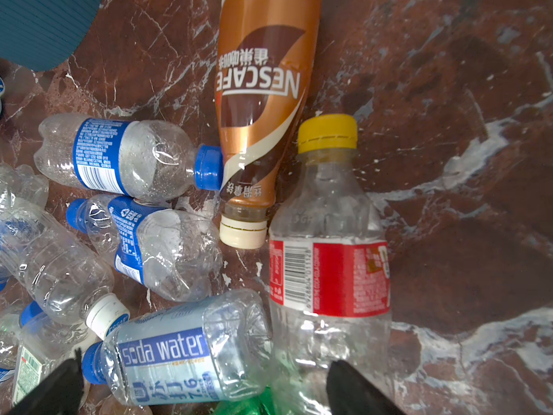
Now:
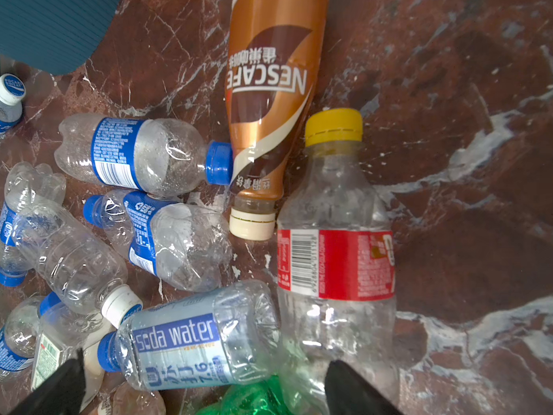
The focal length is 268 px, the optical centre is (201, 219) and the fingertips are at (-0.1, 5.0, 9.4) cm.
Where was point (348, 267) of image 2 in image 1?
[344, 283]
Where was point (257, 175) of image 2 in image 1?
[249, 182]
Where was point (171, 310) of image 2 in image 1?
[159, 322]
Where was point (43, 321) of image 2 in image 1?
[25, 331]
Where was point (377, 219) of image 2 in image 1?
[372, 229]
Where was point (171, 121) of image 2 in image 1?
[158, 123]
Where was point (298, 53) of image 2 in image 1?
[291, 56]
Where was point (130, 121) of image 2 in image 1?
[115, 122]
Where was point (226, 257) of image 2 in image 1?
[216, 265]
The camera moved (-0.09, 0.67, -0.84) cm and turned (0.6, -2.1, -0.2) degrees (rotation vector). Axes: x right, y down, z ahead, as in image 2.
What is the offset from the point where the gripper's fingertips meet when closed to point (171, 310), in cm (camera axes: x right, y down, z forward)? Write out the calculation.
In image 1: (159, 322)
Lens distortion: small
Corrected for the turn = (159, 322) rotated by (-0.6, 2.1, 0.2) degrees = (168, 325)
Shift in y = 325 − 310 = 15 px
Pixels from centre = 325 − 219 = 106 px
Depth = (focal length × move down − pixels from centre × move ahead) / shift = (268 × 0.67 − 106 × (-0.84)) / 15 = (179.56 − (-89.04)) / 15 = 268.6 / 15 = 17.9 cm
Right of the camera ≈ -2.0 cm
Down from the camera ≈ 5.7 cm
From the fingertips = (right, down, depth) − fingertips = (-2.0, 5.7, 17.9) − (-0.1, 5.0, 9.4) = (-1.9, 0.7, 8.5) cm
Between the fingers? no
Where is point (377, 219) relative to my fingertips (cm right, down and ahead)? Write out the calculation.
In image 1: (372, 229)
Lens distortion: small
Corrected for the turn = (372, 229) rotated by (-0.6, 2.1, 0.2) degrees = (386, 233)
Shift in y = 233 − 219 = 14 px
Pixels from centre = 233 − 219 = 14 px
Depth = (focal length × move down − pixels from centre × move ahead) / shift = (268 × 0.67 − 14 × (-0.84)) / 14 = (179.56 − (-11.76)) / 14 = 191.32 / 14 = 13.7 cm
Right of the camera = (x − centre x) × depth / focal length = (377 − 201) × 13.7 / 268 = 9.0 cm
Down from the camera = (y − centre y) × depth / focal length = (219 − 219) × 13.7 / 268 = 0.0 cm
From the fingertips = (right, down, depth) − fingertips = (9.0, 0.0, 13.7) − (-0.1, 5.0, 9.4) = (9.1, -5.0, 4.3) cm
Between the fingers? no
